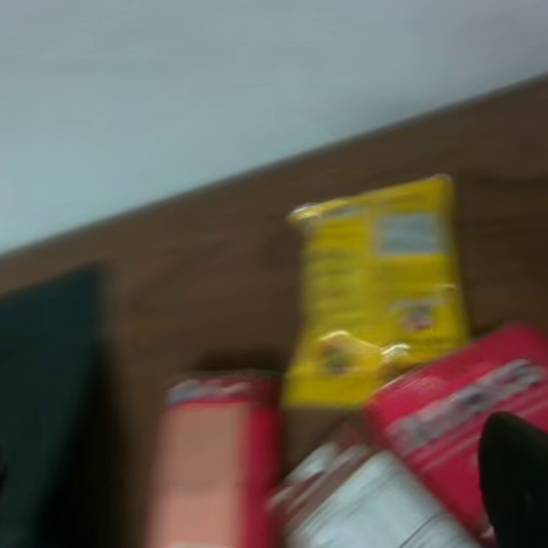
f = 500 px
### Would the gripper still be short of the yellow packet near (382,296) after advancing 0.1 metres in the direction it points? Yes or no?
yes

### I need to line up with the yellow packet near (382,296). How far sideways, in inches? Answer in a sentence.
Seen from the wrist camera, the yellow packet near (382,296) is offset from the fingertips by 4.2 inches right.

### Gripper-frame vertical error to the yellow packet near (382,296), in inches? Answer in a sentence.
The up/down offset of the yellow packet near (382,296) from the tool axis, in gripper coordinates, is 3.6 inches down.

